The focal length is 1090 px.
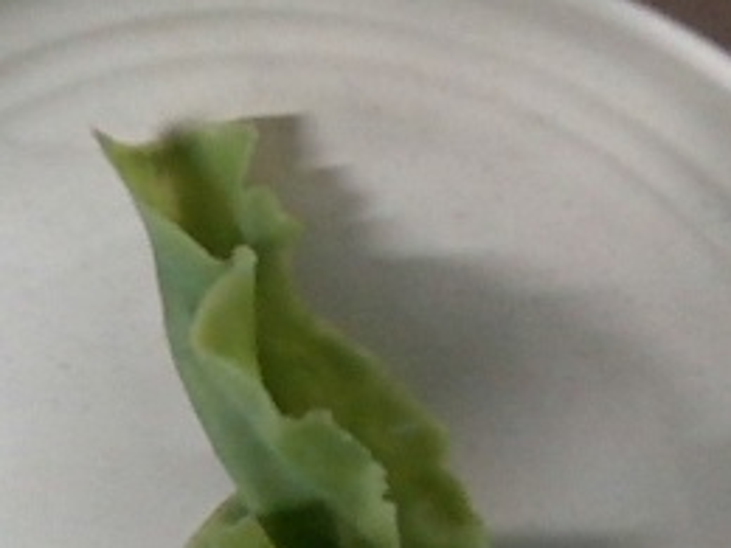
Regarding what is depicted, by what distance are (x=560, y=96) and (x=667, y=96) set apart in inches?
0.48

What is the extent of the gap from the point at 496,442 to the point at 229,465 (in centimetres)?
4.1

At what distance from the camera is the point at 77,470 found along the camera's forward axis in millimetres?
161

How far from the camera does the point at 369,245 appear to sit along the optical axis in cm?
14.2

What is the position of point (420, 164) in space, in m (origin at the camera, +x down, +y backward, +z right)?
(-0.014, -0.136, 0.007)

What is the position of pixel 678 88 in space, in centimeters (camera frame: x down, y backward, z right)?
(-2.1, -12.0, 3.5)

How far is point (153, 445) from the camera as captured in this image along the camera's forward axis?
0.519 ft

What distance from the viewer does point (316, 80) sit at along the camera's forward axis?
130 mm

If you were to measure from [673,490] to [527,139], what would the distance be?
2.23 inches

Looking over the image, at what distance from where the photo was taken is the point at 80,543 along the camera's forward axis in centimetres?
16.7

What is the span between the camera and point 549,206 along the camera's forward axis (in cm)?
13.6

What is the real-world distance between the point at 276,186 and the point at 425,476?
1.62 inches

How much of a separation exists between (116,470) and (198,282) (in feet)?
0.144

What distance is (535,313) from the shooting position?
0.144 m

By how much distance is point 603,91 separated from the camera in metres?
0.124

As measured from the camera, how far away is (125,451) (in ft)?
0.522

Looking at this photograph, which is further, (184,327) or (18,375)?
(18,375)

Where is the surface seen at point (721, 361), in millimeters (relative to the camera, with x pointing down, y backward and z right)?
(12, -142, 47)

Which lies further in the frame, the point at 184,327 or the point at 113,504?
the point at 113,504

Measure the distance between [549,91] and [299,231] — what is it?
0.037 meters
